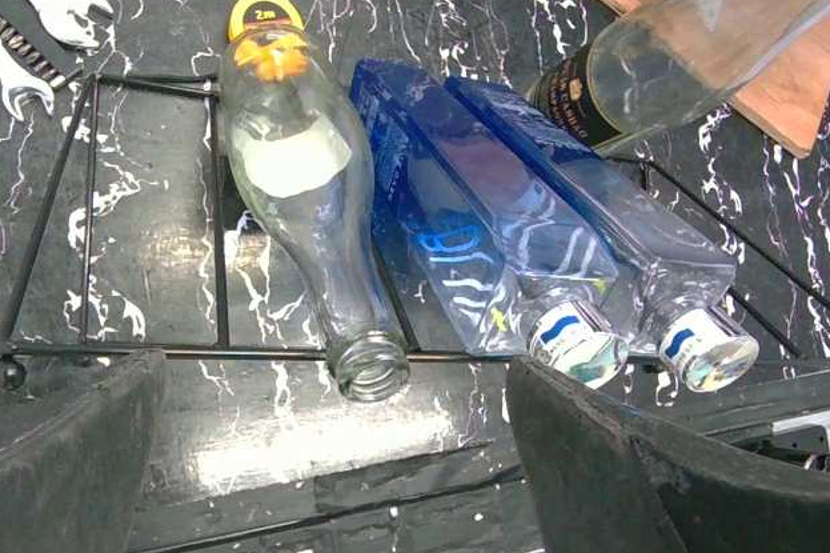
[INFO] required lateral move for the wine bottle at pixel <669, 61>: right
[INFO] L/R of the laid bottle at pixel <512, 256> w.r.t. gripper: right
